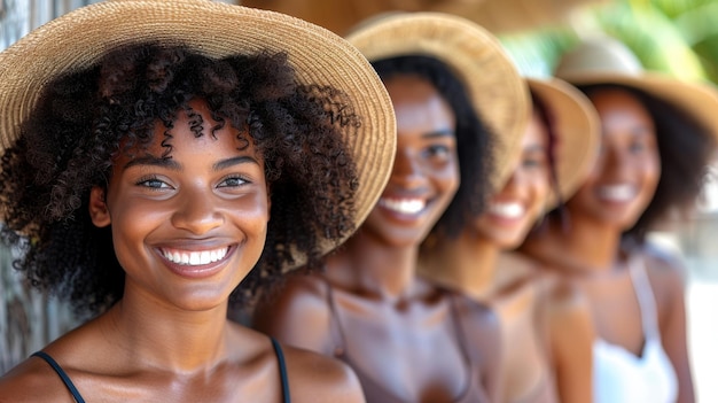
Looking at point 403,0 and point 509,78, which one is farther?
point 403,0

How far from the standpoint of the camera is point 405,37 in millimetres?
2934

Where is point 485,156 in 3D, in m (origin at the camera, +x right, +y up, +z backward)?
(0.43, 0.15, -3.29)

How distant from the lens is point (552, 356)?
364 centimetres

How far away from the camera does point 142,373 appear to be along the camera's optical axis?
6.57 ft

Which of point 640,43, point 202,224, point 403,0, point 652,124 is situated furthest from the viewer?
point 640,43

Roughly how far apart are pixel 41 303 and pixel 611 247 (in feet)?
7.70

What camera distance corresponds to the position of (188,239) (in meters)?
1.87

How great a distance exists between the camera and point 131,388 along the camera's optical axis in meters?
1.95

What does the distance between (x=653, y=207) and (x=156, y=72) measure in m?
3.16

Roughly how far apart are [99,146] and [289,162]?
0.43 m

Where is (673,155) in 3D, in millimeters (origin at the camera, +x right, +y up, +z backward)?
(1400, 204, -4305)

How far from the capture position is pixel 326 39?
2.00 metres

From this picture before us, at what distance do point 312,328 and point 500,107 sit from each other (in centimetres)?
115

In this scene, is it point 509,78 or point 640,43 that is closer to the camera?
point 509,78

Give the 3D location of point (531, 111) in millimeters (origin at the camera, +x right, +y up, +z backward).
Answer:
(652, 338, -3660)

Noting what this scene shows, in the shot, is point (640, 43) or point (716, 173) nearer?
point (716, 173)

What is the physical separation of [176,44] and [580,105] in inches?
82.5

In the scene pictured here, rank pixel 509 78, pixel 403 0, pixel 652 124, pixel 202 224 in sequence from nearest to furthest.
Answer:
pixel 202 224, pixel 509 78, pixel 652 124, pixel 403 0

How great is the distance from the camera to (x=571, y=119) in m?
3.80

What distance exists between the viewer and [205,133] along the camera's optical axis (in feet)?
6.22

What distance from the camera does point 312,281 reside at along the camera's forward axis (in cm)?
280

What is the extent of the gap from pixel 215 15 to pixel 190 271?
0.50 meters
